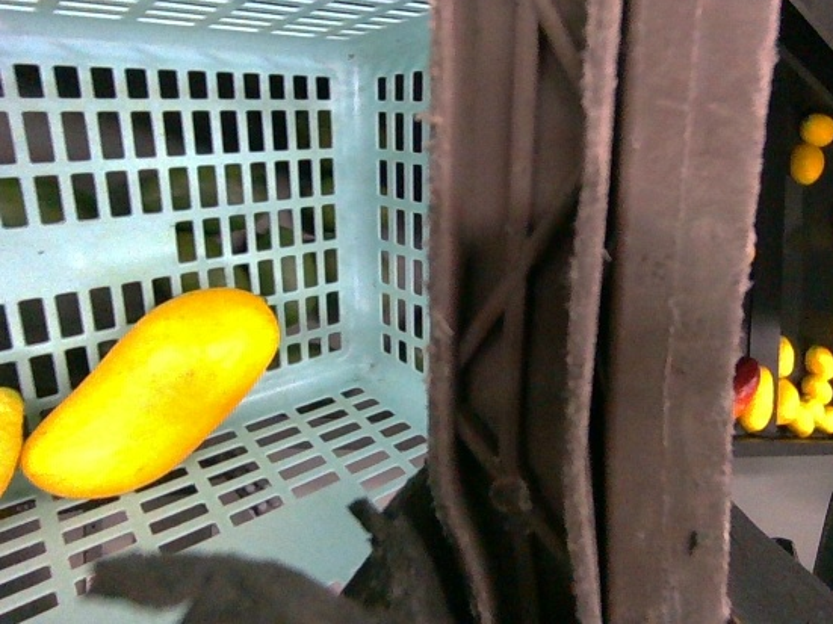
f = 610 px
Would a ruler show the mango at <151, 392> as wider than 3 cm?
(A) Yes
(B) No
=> (A)
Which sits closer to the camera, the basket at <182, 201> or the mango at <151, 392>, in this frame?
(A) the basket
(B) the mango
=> (B)
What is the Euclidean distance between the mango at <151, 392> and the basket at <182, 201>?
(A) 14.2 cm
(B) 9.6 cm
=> (B)
